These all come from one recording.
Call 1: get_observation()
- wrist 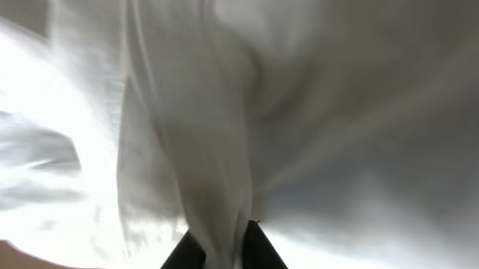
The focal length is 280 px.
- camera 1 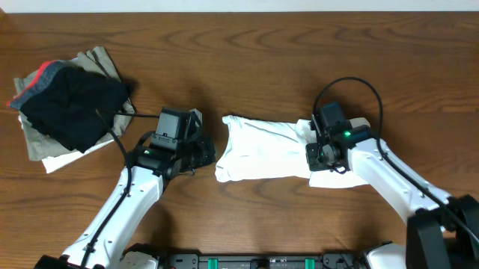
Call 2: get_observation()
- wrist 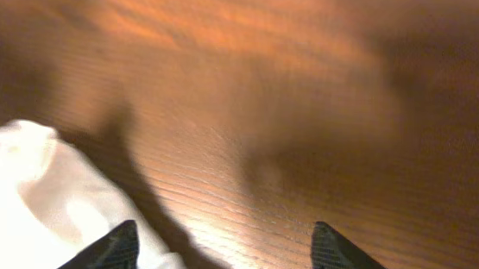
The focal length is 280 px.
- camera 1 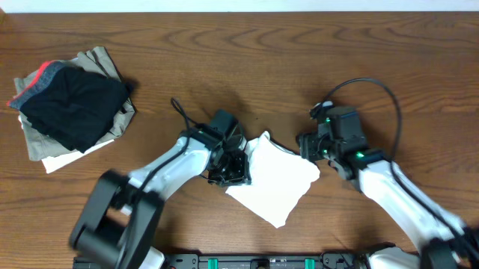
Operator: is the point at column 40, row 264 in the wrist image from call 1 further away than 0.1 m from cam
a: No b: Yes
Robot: b
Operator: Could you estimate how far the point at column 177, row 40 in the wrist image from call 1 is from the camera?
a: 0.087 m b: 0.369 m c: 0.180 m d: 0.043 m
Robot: a
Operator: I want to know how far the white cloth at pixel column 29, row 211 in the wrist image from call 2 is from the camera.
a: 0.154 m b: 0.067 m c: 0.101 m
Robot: a
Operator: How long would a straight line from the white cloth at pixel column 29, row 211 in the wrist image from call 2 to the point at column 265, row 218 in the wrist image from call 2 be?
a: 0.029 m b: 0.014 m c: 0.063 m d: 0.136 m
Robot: d
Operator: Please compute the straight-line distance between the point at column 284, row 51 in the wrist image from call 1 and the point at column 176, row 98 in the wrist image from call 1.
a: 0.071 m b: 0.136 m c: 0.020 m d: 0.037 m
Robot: d
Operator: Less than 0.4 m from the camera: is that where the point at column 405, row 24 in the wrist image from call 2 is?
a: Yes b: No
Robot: a
